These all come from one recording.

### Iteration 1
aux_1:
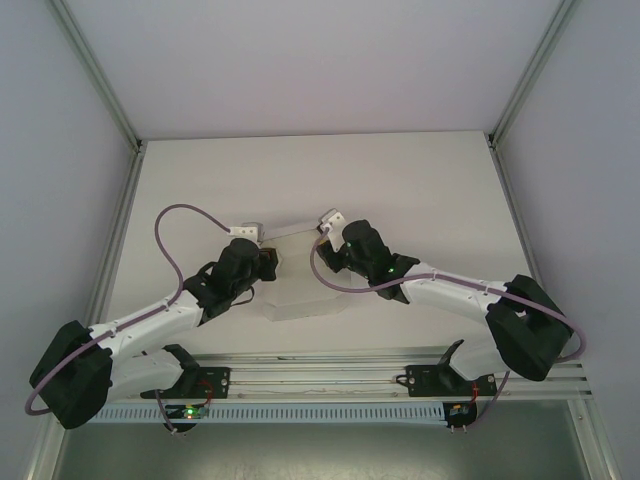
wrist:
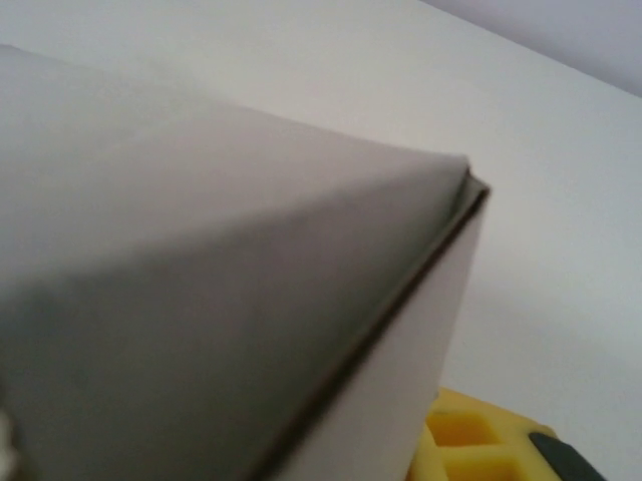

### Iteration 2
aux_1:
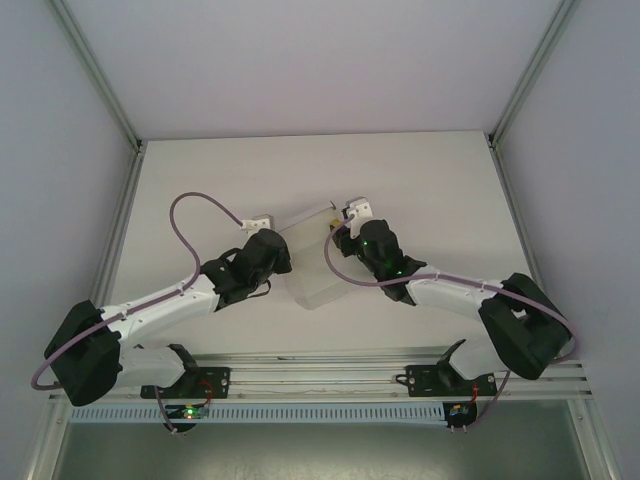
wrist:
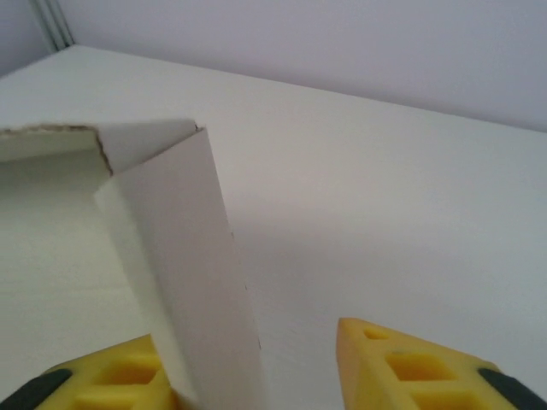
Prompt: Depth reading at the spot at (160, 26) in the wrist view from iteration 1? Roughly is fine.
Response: ~40cm.

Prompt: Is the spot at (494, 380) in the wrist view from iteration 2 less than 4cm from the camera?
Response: No.

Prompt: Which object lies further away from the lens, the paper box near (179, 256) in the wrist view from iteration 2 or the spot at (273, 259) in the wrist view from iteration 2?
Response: The spot at (273, 259) in the wrist view from iteration 2.

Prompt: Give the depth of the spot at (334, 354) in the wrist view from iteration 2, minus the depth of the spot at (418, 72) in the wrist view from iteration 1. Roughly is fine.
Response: -16cm.

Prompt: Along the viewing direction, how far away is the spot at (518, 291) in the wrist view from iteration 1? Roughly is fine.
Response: ~25cm.

